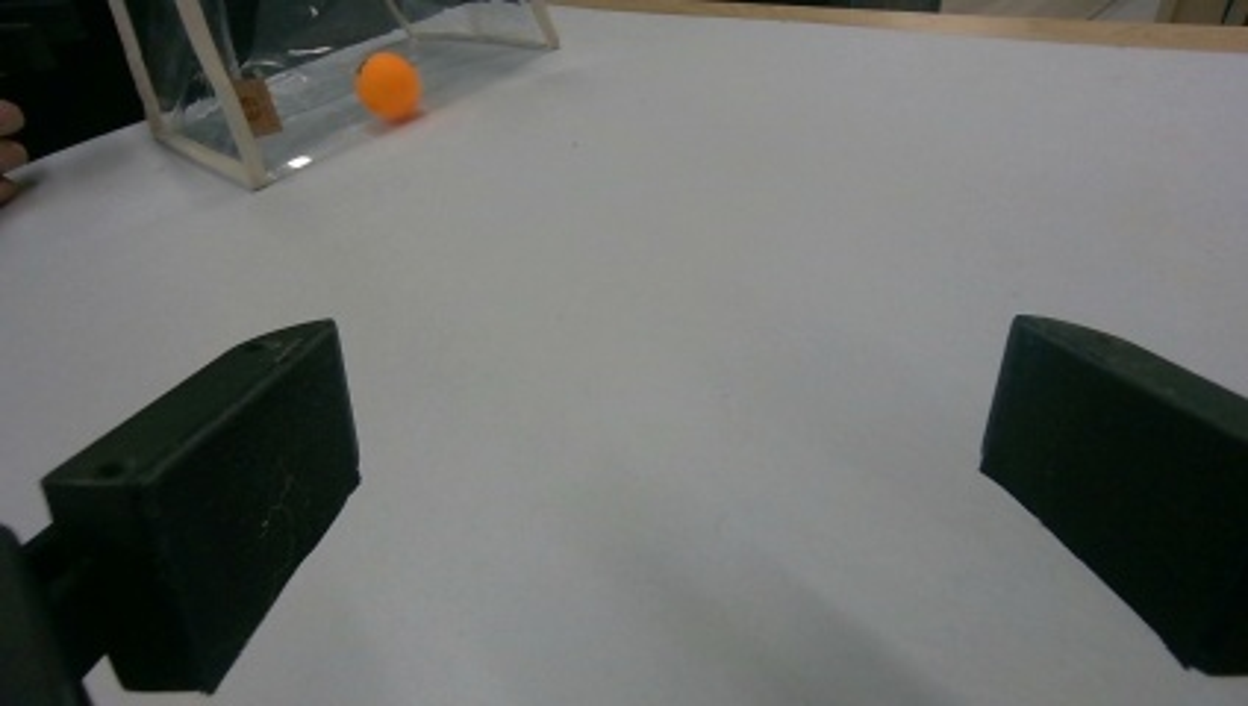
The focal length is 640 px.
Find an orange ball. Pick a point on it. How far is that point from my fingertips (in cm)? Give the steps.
Where the fingertips would meet: at (673, 389), depth: about 11.2 cm
Orange ball: at (387, 77), depth: about 40.6 cm
Ahead = object depth - fingertip depth = 40.6 - 11.2 = 29.4 cm
Right of the fingertips: about -15.9 cm
Down from the fingertips: about -18.2 cm
Distance = sqrt(ahead^2 + right^2 + down^2) = sqrt(29.4^2 + (-15.9)^2 + (-18.2)^2) = 38.1 cm
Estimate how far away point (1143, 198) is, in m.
0.22
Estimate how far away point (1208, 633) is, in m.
0.06
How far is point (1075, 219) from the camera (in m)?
0.22
